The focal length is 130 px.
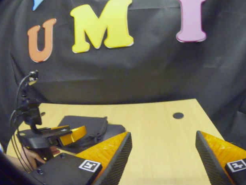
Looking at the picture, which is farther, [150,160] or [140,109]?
[140,109]

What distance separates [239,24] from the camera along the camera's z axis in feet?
1.223

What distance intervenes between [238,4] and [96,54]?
86.7 cm

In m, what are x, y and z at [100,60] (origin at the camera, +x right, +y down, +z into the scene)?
(-0.127, -0.185, 0.655)

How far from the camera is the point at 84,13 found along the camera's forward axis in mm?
557

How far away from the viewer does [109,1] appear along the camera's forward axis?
1.634 feet

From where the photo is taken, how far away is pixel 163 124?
533mm

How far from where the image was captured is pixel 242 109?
596 millimetres

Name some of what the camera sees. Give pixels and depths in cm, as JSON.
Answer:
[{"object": "jeans", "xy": [90, 124], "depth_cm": 54.7}, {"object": "wall", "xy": [227, 75], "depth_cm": 53.4}]

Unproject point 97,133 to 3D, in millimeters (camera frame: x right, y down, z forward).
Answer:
(-110, 179, 479)

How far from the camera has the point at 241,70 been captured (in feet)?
1.597

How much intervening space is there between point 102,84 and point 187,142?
1.785 ft

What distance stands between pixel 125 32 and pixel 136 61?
0.560 feet

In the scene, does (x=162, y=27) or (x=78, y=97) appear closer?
(x=162, y=27)

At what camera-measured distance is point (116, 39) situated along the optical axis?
58.3 centimetres

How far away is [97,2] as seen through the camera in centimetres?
51.3

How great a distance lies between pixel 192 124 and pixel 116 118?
368mm
